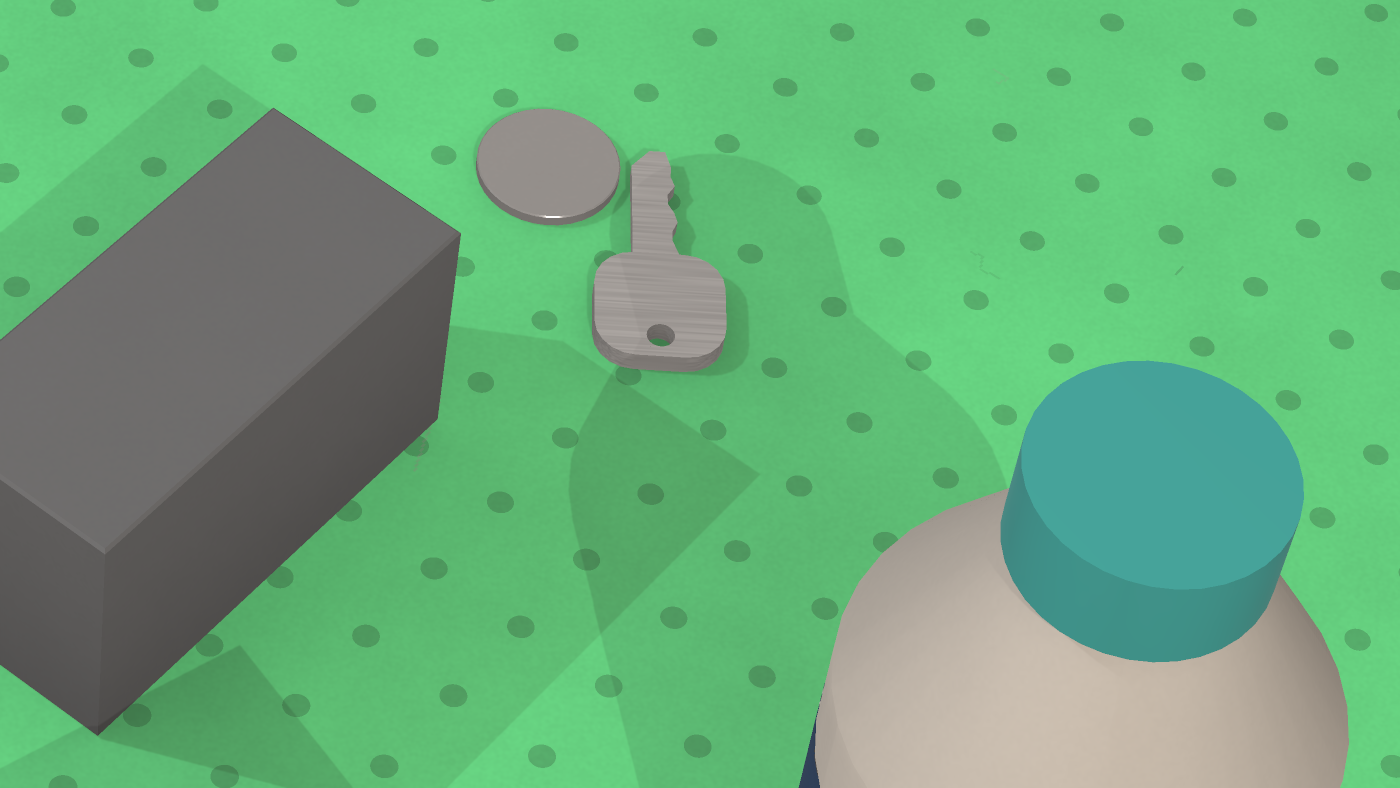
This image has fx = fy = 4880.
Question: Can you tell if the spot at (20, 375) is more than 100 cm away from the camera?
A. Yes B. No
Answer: B

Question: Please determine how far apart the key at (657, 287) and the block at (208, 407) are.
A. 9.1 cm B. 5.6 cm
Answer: A

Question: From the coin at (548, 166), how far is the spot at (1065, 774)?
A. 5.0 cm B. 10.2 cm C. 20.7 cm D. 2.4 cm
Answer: C

